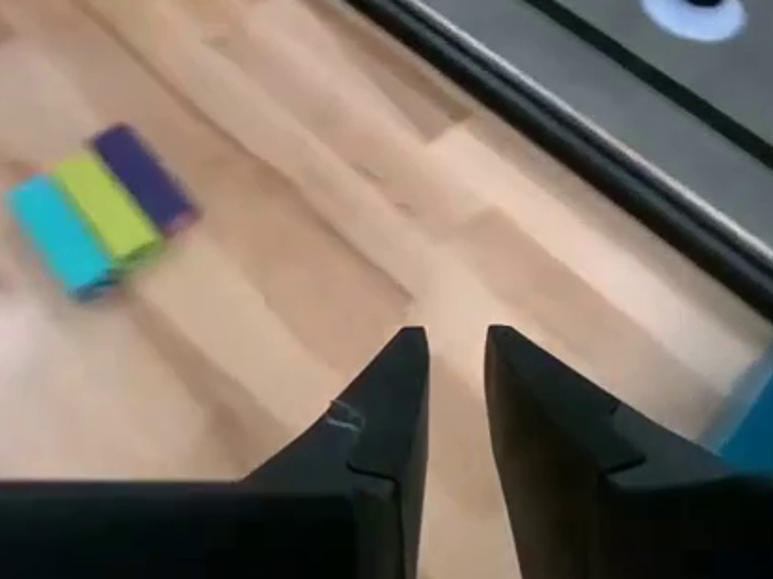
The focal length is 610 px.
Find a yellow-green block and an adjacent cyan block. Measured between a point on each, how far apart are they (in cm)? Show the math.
Yellow-green block: at (125, 231), depth ≈ 30.9 cm
Adjacent cyan block: at (54, 229), depth ≈ 30.7 cm
Difference in the image plane ≈ 3.6 cm
Depth difference = 30.9 - 30.7 = 0.2 cm
Straight-line distance = sqrt(difference in the image plane^2 + depth difference^2) = sqrt(3.6^2 + 0.2^2) = 3.6 cm
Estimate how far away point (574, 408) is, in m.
0.07
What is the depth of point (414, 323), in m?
0.31
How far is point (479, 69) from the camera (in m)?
0.38
